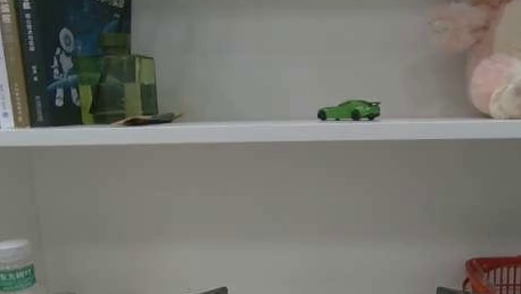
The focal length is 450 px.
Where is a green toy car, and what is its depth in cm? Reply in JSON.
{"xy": [355, 109], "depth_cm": 53.0}
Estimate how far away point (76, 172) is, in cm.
73.7
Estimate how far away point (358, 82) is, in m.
0.690
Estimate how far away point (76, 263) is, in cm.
76.7
